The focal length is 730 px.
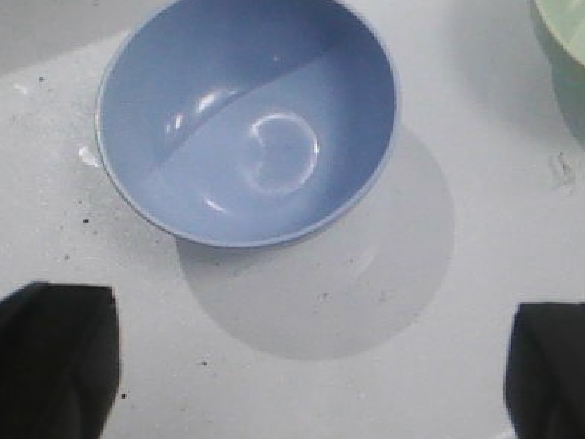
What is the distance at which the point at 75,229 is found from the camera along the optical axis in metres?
0.365

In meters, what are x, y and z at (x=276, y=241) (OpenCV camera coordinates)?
(-0.006, 0.009, 0.290)

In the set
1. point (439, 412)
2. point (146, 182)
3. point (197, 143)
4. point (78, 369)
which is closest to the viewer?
point (78, 369)

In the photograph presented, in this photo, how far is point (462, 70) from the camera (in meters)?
0.375

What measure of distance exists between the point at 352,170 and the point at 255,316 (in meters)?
0.081

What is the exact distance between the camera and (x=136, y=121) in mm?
344

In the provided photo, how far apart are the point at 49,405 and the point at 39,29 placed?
36.4cm

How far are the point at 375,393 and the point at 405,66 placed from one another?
6.60 inches

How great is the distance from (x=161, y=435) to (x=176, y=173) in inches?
4.74

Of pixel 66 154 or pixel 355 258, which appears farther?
pixel 66 154

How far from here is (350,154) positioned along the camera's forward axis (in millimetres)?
344

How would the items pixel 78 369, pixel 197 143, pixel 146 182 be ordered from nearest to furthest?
1. pixel 78 369
2. pixel 146 182
3. pixel 197 143

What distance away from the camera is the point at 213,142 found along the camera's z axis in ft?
1.204

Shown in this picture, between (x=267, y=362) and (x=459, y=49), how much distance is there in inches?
7.43

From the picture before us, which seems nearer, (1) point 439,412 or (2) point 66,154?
(1) point 439,412

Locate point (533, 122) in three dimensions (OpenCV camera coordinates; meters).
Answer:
(0.121, -0.049, 0.361)

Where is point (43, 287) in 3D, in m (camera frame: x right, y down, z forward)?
(-0.036, 0.010, 0.108)

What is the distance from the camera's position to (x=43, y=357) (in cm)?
9.4

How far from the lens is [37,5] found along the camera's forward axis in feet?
1.358

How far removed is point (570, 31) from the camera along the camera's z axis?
0.375 meters

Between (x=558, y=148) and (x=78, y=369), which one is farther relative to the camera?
(x=558, y=148)

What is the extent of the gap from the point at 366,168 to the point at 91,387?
224 millimetres

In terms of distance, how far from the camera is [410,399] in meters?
0.323
